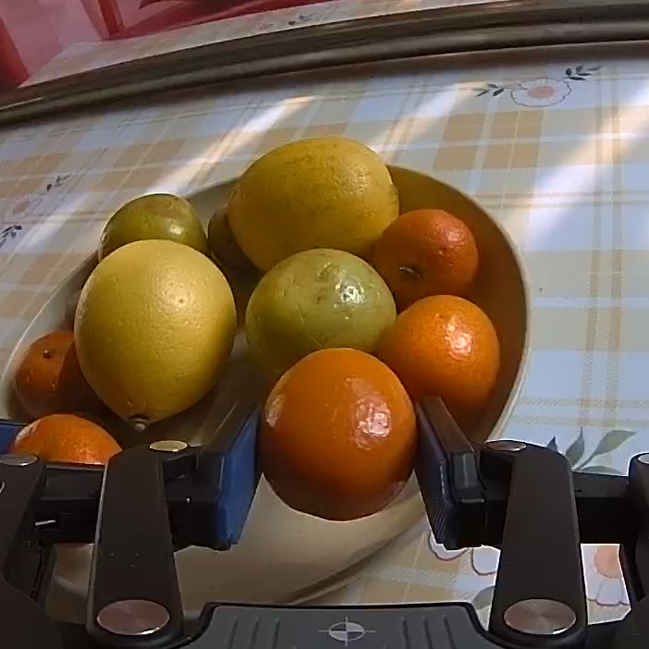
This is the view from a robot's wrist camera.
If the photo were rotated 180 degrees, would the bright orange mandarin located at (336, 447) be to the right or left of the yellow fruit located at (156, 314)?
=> left
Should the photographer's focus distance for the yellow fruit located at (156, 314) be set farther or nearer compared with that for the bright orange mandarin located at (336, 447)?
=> farther
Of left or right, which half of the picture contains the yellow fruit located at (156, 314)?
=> left
